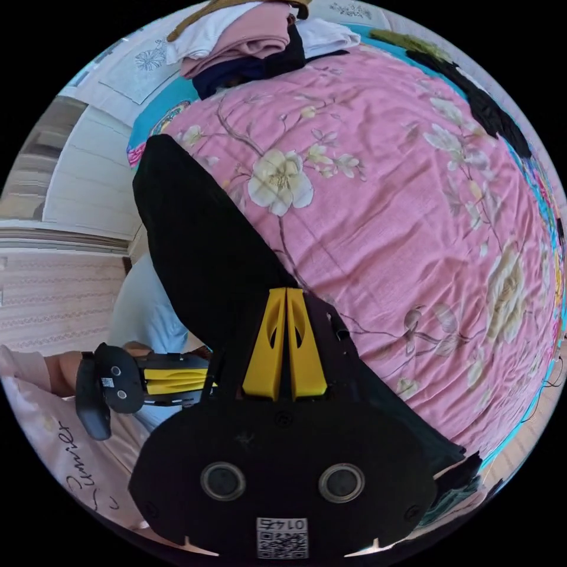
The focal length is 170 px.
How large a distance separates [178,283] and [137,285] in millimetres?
127

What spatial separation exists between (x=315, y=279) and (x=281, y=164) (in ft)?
0.48

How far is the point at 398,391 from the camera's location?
0.16 m

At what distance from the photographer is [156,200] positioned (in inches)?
8.90

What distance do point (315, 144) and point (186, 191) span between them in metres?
0.20

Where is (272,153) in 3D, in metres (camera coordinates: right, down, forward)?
(-0.016, -0.175, 0.170)

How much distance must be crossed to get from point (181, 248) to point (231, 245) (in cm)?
9.2

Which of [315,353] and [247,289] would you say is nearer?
[315,353]

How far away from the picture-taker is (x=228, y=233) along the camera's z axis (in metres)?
0.20

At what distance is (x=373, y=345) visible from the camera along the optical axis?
166mm

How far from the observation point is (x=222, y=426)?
0.134ft

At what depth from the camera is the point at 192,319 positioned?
0.22m

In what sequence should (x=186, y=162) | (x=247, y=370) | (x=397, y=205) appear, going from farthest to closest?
1. (x=186, y=162)
2. (x=397, y=205)
3. (x=247, y=370)

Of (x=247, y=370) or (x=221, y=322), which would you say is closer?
(x=247, y=370)

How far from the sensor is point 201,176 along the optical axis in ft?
0.66

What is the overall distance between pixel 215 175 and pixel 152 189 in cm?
16.1

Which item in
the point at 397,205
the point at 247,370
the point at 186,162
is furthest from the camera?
the point at 186,162

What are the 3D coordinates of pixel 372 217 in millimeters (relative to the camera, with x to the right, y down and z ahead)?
(95, -79, 155)

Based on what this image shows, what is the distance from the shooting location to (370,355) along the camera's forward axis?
16.7 centimetres

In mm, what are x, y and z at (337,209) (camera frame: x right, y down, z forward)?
(57, -86, 162)

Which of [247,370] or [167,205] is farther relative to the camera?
[167,205]

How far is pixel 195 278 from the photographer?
0.21 meters

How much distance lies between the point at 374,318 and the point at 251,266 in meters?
0.15
